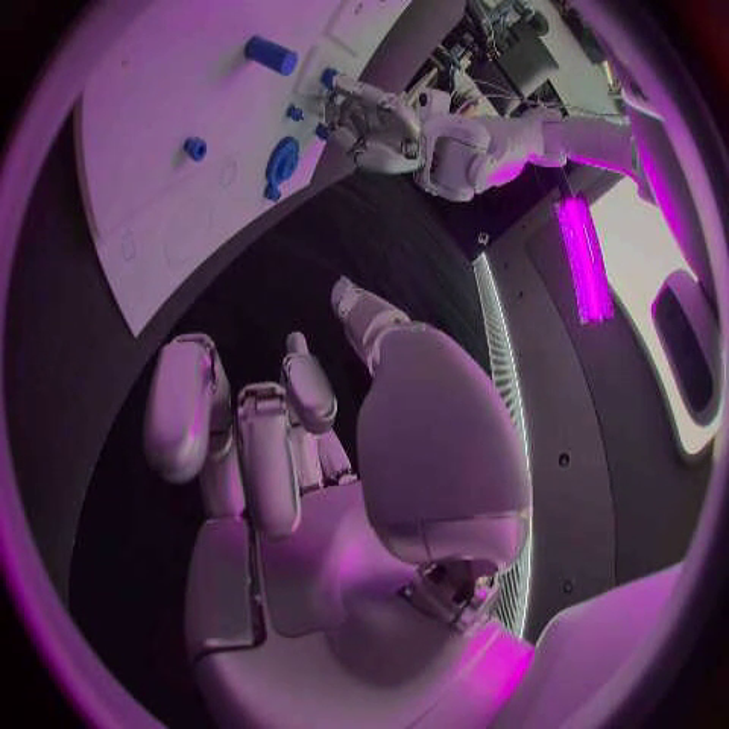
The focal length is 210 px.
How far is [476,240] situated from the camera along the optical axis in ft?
8.025

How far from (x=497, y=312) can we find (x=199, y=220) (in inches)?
96.29

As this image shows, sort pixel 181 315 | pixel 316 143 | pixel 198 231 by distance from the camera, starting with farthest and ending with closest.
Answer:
1. pixel 316 143
2. pixel 181 315
3. pixel 198 231

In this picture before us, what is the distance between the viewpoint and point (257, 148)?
16.4cm

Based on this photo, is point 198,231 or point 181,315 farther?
point 181,315

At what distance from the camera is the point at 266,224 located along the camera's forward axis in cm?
32.4

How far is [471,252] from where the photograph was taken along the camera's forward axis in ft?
8.278

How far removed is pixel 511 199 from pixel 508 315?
5.207ft

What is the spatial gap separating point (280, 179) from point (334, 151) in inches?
9.31

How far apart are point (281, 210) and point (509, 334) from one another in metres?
2.130

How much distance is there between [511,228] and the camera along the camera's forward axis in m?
2.279

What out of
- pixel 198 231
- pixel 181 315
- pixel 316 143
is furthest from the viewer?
pixel 316 143

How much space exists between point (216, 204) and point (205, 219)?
1.7 centimetres

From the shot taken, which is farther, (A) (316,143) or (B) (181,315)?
(A) (316,143)

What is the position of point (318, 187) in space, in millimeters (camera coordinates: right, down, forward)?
(-102, -363, 448)

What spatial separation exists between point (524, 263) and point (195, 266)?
286.1cm

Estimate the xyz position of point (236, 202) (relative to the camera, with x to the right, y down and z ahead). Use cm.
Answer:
(-15.0, -15.9, 19.6)

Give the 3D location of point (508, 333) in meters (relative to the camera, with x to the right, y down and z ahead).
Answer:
(1.473, -0.244, 1.702)

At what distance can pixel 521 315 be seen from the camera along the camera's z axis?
65.72 inches

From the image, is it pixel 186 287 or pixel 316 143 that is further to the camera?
pixel 316 143

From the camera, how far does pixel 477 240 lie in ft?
8.021

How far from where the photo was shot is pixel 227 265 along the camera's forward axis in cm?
27.7

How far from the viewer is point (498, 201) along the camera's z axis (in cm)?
215.5
